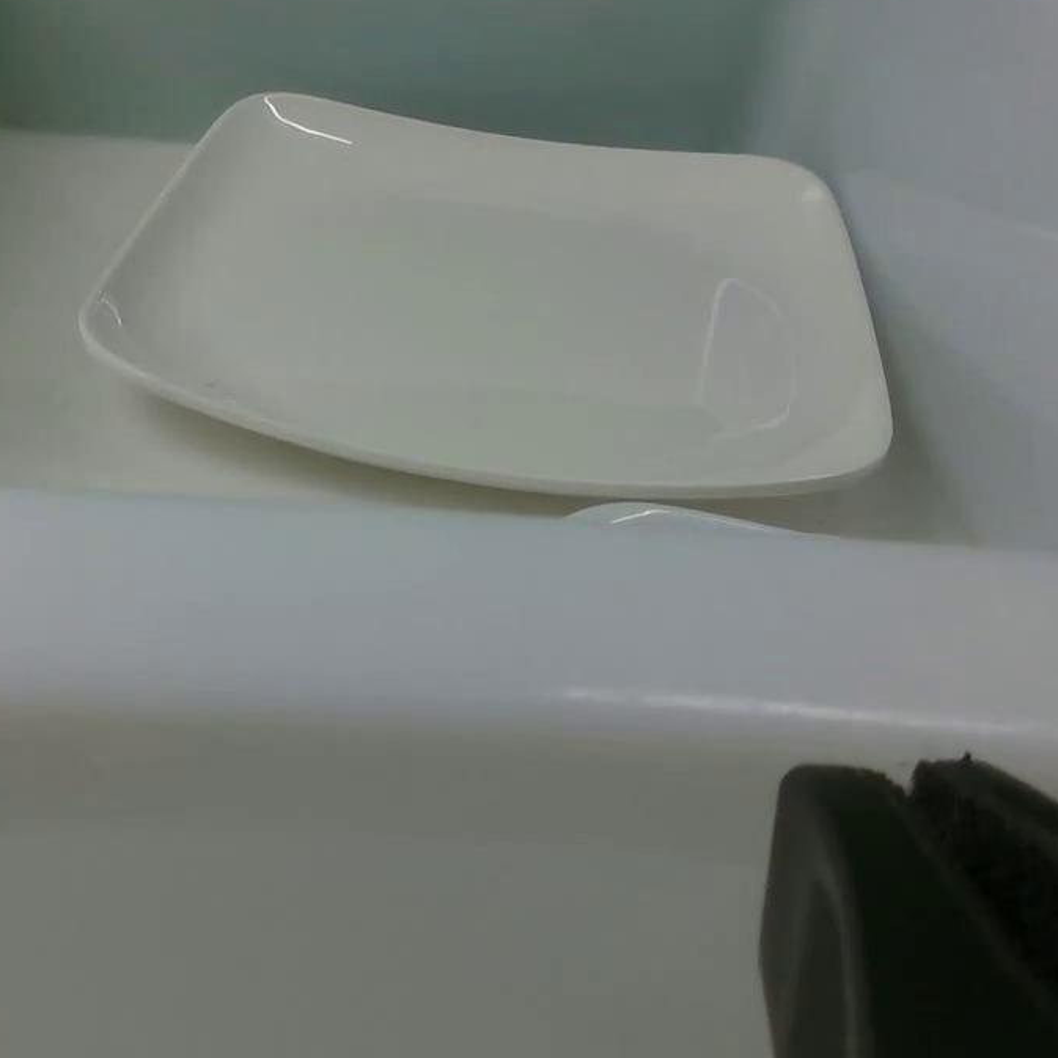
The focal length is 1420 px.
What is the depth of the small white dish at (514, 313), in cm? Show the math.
Real span ≈ 24.6 cm
Opposite edges: (122, 254), (878, 355)
Span in the image = √((878 - 122)² + (355 - 254)²) = 763 px
Distance = focal length × real span / span in the image = 1420 × 24.6 / 763 = 45.8 cm
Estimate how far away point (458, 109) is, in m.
0.58
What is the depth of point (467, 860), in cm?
14.2
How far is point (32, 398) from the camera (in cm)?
42.6
